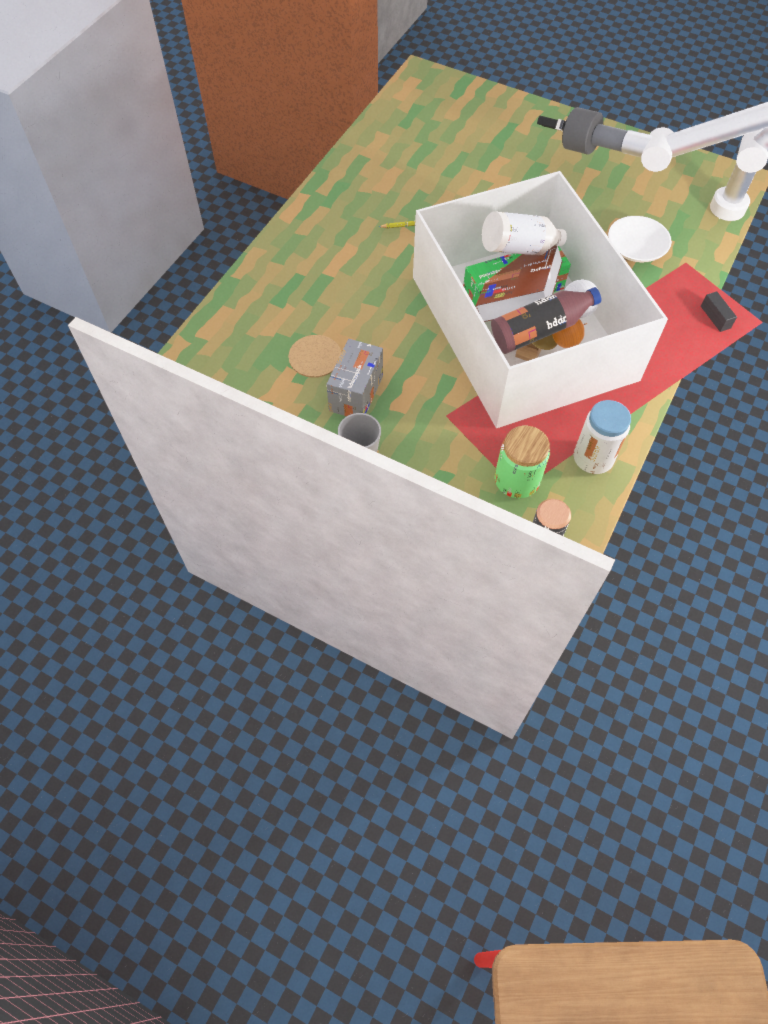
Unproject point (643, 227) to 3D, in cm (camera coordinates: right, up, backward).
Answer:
(54.6, 59.9, -173.6)

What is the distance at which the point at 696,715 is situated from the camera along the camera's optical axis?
1998mm

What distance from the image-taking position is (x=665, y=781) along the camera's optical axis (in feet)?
6.31

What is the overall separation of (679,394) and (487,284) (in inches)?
44.43

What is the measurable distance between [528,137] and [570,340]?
681mm

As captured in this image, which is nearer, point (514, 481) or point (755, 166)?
point (514, 481)

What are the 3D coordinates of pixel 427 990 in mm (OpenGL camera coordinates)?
(91, -997, -1719)

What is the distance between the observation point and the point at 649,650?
207.7 centimetres

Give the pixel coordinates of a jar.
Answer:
(602, 436)

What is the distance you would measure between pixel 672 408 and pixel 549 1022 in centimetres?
169.5

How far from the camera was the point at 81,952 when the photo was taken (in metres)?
1.75

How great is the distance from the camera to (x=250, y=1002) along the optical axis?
170.7 centimetres

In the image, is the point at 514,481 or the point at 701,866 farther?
the point at 701,866

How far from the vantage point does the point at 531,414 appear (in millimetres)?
1511

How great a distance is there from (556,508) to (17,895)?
1.46 m

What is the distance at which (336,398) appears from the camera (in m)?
1.48

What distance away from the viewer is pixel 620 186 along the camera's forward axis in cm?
181.7

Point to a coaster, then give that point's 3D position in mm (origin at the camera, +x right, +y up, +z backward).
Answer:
[314,356], at (-133, 298, -1579)

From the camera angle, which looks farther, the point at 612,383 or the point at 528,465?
the point at 612,383
